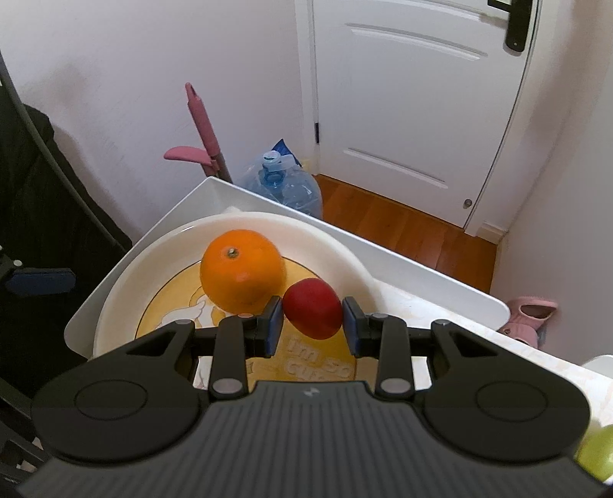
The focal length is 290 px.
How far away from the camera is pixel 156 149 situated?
0.652 meters

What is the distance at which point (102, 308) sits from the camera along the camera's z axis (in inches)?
6.98

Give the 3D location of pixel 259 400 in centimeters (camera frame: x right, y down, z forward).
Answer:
(-1.1, 3.4, 5.2)

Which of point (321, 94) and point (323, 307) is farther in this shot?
point (321, 94)

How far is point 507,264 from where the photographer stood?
911mm

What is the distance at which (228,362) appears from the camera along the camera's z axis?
2.68 inches

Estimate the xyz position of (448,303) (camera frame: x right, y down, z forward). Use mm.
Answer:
(101, 47, 188)

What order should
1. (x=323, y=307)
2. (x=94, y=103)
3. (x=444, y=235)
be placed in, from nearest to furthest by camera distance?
1. (x=323, y=307)
2. (x=94, y=103)
3. (x=444, y=235)

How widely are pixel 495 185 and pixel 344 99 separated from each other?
0.697m

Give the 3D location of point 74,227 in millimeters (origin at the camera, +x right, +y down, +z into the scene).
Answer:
(-405, -19, 369)

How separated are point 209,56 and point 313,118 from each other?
2.035 ft

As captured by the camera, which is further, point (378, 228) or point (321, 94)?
point (378, 228)

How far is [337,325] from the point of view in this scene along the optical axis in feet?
0.442

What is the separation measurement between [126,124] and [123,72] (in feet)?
0.424

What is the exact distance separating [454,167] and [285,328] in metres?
1.063

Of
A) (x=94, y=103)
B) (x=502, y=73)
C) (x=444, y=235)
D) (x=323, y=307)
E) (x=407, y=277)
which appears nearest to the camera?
(x=323, y=307)

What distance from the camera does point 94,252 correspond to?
1.341 feet

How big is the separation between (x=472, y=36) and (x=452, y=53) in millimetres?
99

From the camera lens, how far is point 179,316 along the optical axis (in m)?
0.197

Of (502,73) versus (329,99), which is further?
(329,99)

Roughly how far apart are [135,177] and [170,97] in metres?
0.227

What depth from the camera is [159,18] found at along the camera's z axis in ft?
1.490

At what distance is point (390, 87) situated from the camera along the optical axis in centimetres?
90.6
